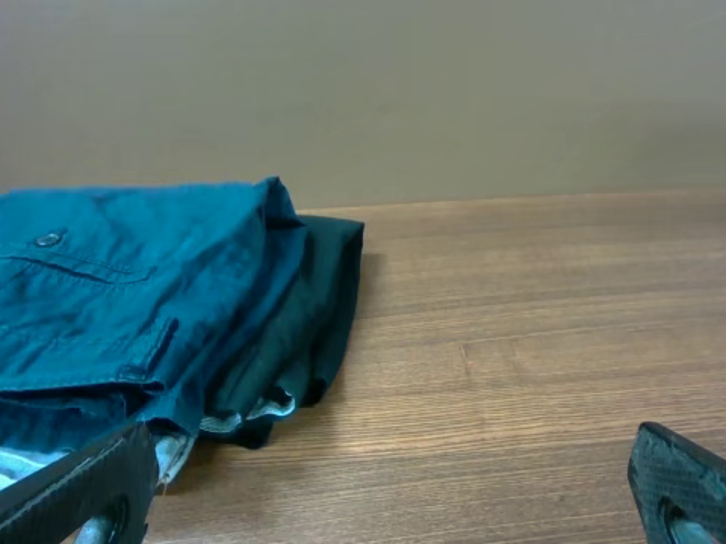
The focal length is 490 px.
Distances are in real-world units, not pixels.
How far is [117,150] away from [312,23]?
0.268 m

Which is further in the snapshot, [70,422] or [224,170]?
[224,170]

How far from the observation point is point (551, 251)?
0.490 m

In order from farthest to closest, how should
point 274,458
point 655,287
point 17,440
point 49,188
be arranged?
point 49,188, point 655,287, point 274,458, point 17,440

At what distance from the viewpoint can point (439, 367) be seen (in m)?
0.357

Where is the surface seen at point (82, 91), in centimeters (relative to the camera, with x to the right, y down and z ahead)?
(-30.2, -19.5, 54.8)

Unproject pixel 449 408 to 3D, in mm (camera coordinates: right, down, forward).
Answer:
(58, 91, 323)

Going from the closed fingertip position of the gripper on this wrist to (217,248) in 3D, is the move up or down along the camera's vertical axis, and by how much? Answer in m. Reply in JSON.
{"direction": "up", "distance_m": 0.049}

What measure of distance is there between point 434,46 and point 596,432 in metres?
0.416

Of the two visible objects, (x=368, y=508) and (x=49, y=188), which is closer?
(x=368, y=508)

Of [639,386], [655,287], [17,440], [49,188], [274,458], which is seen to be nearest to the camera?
[17,440]

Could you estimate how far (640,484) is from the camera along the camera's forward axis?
0.088 meters

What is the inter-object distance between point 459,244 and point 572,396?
0.227m

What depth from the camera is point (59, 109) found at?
55.9 cm

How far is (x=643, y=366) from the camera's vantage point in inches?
13.43

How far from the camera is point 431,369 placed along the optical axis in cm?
35.7

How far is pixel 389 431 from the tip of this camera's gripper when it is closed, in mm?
227

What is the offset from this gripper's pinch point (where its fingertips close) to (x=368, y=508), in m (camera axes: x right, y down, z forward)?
(-0.003, 0.095, 0.172)

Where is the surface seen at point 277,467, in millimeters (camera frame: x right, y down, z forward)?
(-50, 116, 295)

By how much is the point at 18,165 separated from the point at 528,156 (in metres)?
0.601

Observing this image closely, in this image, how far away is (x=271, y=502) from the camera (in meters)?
0.276

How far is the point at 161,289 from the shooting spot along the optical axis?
28.8 centimetres

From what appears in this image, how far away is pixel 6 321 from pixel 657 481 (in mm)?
293

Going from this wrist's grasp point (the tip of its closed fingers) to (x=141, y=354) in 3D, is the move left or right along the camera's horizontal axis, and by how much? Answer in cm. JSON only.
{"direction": "left", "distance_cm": 11.2}

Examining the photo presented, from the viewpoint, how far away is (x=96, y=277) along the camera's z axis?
305mm

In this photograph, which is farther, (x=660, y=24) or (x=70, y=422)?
(x=660, y=24)

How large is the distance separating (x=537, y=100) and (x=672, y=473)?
1.802 ft
